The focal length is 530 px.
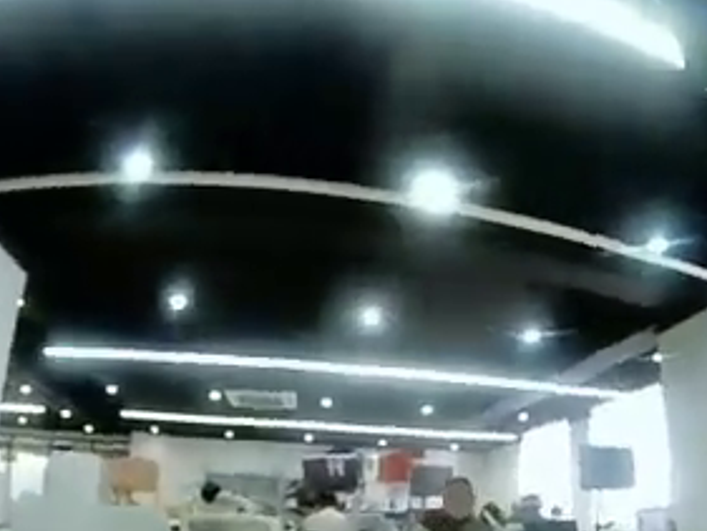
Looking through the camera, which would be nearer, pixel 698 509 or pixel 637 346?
pixel 698 509

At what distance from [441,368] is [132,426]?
11.394 feet

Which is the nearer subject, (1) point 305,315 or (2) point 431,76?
(2) point 431,76

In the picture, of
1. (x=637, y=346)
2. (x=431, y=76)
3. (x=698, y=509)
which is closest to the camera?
(x=431, y=76)

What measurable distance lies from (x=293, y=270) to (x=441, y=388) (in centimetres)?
213.3

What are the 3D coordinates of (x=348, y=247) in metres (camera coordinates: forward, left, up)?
(3.924, 0.038, 0.131)

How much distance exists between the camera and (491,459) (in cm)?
580.8

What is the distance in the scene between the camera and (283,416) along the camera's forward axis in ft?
17.654

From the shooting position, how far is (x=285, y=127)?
9.379 ft

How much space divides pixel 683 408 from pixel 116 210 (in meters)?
4.601

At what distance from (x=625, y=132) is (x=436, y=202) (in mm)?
1142

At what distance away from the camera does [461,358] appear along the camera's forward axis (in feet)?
18.191

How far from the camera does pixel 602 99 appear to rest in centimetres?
242.7

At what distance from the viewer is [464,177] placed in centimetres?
311.5

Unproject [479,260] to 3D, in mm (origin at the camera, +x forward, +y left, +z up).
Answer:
(3937, -931, 56)

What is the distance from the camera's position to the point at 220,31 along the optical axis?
7.528ft

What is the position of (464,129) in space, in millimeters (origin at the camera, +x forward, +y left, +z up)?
(2783, -567, 755)

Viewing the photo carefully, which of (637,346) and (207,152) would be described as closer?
(207,152)

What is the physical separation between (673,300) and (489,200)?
212.9 centimetres

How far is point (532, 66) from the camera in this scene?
2.343m

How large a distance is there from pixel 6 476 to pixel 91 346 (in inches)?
125.05

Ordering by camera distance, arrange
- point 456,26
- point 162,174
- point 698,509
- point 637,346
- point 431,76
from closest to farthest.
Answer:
point 456,26
point 431,76
point 162,174
point 698,509
point 637,346

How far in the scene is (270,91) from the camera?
2.644 meters
